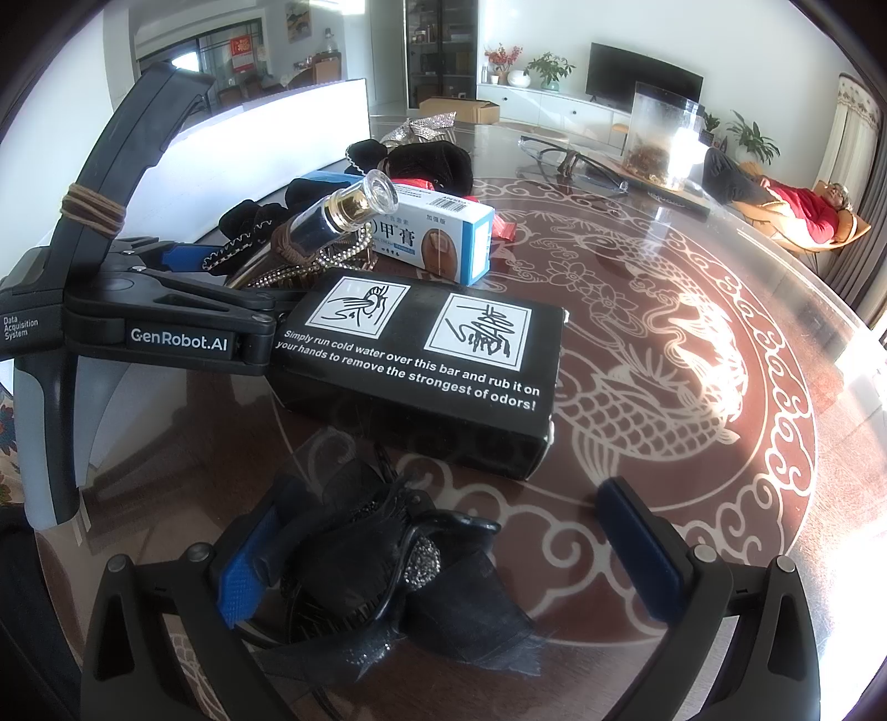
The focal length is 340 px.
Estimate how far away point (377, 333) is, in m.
0.103
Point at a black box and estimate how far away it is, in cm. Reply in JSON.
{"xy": [420, 366], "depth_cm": 9.7}
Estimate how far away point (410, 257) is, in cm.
17.6
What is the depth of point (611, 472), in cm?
11.4
